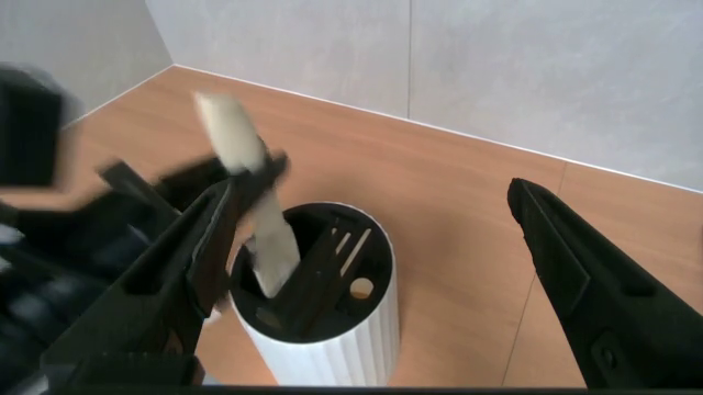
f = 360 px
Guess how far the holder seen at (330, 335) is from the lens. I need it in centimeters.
~28.3 centimeters
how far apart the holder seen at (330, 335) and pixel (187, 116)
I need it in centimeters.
~83.2 centimeters
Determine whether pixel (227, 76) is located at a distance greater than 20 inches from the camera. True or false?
True
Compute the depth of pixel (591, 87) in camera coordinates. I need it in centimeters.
~54.8 centimeters
